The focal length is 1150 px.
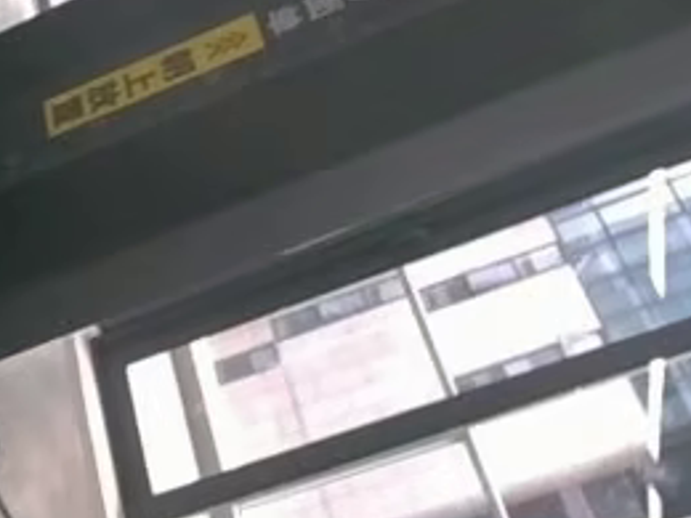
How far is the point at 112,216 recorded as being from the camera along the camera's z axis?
440mm

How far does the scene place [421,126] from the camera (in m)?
0.432

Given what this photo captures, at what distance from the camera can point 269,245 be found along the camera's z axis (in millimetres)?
448

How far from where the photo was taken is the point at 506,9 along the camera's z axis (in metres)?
0.453

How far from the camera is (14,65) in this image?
0.500 metres

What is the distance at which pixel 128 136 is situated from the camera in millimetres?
460

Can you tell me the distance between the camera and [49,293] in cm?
43.4
